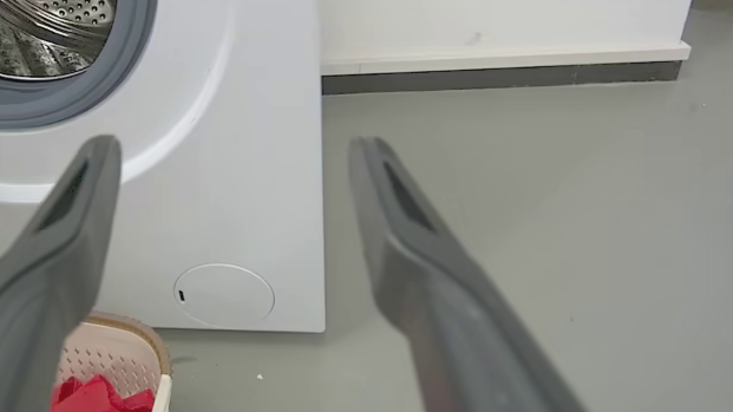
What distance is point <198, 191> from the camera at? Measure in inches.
22.1
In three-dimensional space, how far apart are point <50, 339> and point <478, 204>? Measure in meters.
0.902
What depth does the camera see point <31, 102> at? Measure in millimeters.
504
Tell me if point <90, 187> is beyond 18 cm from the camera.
No.
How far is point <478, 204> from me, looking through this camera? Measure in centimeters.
95.3
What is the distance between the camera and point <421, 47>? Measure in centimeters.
113.4
